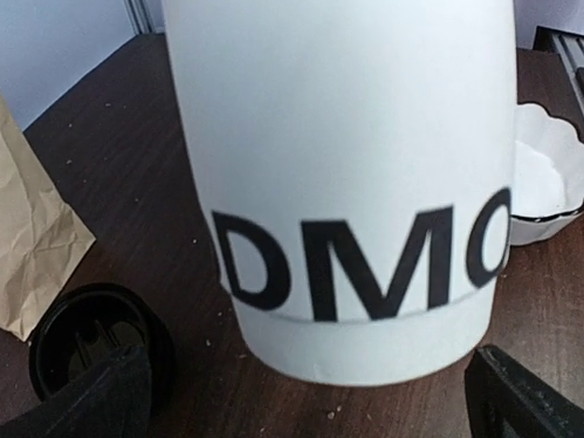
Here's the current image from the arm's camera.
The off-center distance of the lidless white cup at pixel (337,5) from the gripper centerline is 0.3 centimetres to the right.
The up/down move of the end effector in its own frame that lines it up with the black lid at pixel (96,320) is 8.8 centimetres down.
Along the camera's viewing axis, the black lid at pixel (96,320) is 21.2 centimetres out.
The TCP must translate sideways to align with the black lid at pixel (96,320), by 13.4 centimetres to the left.
